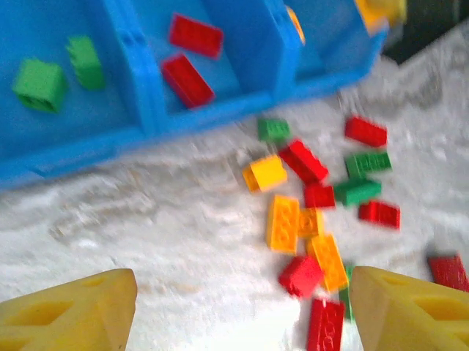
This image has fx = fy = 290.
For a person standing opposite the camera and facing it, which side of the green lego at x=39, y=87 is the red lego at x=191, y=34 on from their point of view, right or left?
Left

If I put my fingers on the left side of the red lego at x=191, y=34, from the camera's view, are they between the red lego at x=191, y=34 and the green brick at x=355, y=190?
No

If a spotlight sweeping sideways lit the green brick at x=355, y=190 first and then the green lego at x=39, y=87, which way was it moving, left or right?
Left

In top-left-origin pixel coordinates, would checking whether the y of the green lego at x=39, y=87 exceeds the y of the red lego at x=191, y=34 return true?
Yes

